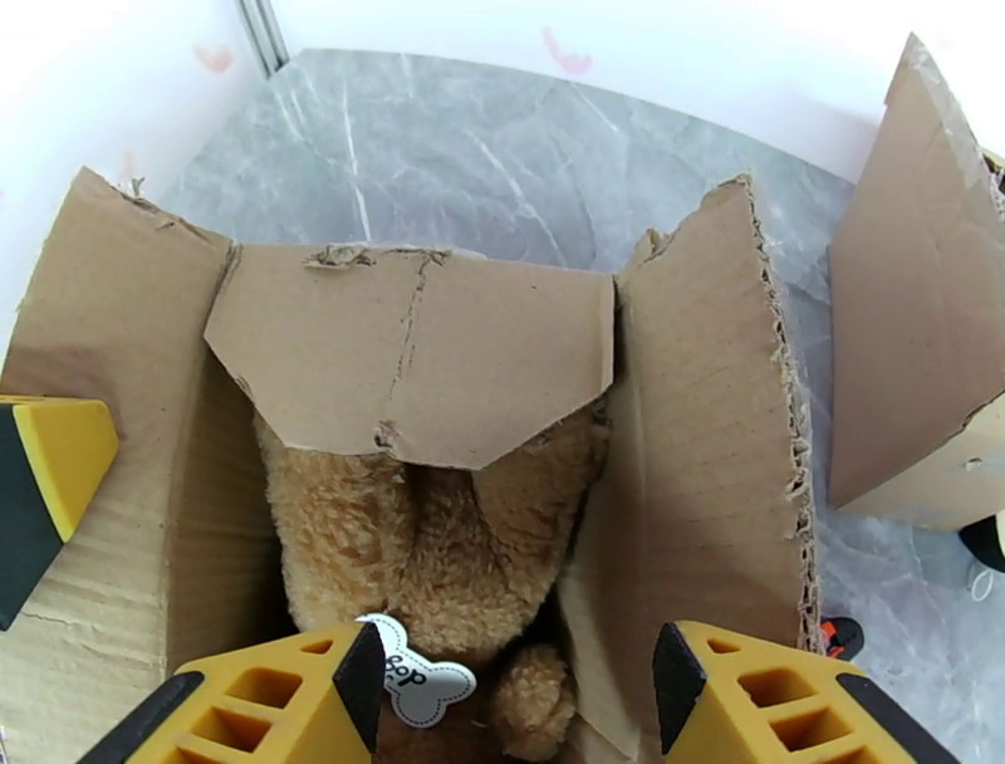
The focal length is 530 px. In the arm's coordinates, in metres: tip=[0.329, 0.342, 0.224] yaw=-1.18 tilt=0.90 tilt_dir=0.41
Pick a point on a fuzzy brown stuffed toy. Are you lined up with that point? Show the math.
Fuzzy brown stuffed toy: pixel (455, 553)
Where the gripper would land if lowered vertically: (532, 620)
Error right in the image ≈ -0.025 m
Error up in the image ≈ 0.026 m
Image right, in the arm's axes = (cos(yaw), sin(yaw)) = (cos(-1.18), sin(-1.18)) = (0.381, -0.925)
Image up, in the arm's axes = (-sin(yaw), cos(yaw)) = (0.925, 0.381)
Move = error right × image right + error up × image up = -0.025 × (0.381, -0.925) + 0.026 × (0.925, 0.381) = (0.015, 0.033) m
Target = tip + move = (0.329, 0.342) + (0.015, 0.033) = (0.344, 0.375) m
Length of the move = √(0.015² + 0.033²) = 0.036 m
Lined up (within 0.02 m)? 0.036 ≥ 0.02, so no
